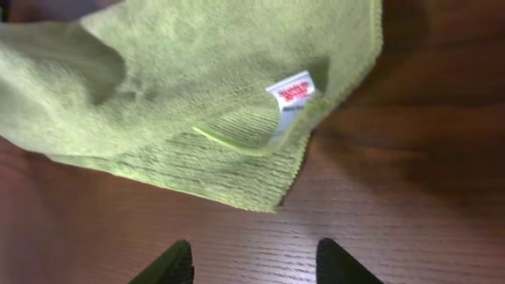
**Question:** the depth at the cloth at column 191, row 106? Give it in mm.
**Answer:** 163

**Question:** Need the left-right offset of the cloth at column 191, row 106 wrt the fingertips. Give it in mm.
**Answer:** left 34

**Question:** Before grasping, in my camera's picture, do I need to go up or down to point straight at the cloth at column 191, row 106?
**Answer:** up

